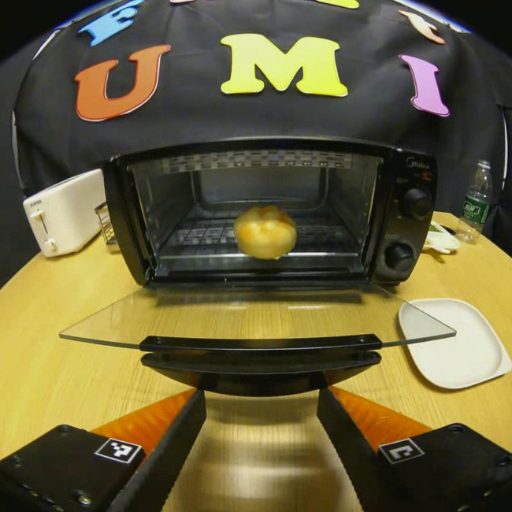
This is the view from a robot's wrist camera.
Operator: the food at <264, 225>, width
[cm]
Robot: about 6.0 cm
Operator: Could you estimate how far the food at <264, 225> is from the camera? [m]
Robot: about 0.230 m
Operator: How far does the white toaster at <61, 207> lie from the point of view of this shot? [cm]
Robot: about 30.9 cm
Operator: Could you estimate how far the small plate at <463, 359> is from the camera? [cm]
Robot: about 19.1 cm
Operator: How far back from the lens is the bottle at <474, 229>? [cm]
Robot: about 37.1 cm
